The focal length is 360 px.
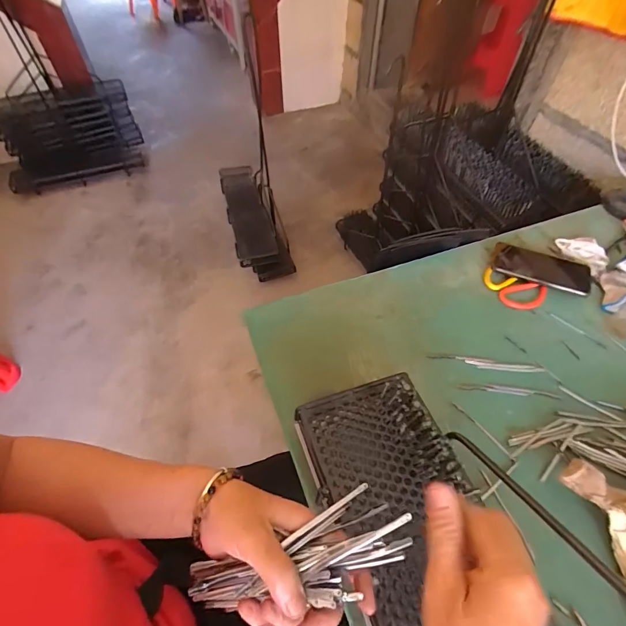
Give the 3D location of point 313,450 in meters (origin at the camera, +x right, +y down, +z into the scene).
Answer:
(0.001, 0.149, 0.386)

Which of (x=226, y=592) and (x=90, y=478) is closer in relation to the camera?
(x=226, y=592)

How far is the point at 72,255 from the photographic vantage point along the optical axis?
174.8 centimetres

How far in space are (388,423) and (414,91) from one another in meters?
2.410

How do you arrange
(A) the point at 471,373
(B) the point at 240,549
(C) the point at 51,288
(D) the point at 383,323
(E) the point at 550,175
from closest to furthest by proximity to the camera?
1. (B) the point at 240,549
2. (A) the point at 471,373
3. (D) the point at 383,323
4. (E) the point at 550,175
5. (C) the point at 51,288

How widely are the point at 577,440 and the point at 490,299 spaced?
24.8cm

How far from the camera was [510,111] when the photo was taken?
1067mm

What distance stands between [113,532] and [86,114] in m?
2.256

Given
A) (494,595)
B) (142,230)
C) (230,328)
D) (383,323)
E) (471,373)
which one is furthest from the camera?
(142,230)

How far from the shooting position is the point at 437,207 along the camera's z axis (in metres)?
1.401

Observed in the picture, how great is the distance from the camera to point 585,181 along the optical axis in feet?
3.372

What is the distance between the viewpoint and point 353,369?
0.550 meters

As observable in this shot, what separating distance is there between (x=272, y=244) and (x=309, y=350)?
3.116 ft

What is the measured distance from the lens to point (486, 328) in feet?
1.922

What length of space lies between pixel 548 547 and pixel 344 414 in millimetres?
277

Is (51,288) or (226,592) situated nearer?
(226,592)

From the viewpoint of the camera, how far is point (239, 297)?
53.40 inches

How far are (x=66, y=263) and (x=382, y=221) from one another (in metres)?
1.510

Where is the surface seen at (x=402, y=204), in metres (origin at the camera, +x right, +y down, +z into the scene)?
(0.359, -0.436, 1.429)

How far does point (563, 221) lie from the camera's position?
0.763 metres

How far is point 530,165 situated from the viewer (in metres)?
1.072

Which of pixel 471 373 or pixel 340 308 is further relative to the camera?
pixel 340 308

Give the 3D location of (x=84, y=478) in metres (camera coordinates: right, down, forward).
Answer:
(-0.202, 0.146, 0.315)
